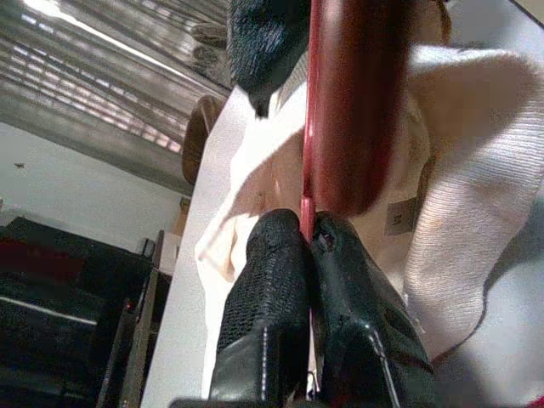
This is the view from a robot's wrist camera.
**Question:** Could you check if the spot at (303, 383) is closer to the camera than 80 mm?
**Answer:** Yes

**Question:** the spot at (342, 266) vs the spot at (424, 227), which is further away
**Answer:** spot at (424, 227)

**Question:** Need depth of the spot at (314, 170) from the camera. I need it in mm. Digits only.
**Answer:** 84

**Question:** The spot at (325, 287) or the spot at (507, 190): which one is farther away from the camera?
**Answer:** spot at (507, 190)

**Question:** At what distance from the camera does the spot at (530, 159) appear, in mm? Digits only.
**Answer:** 97

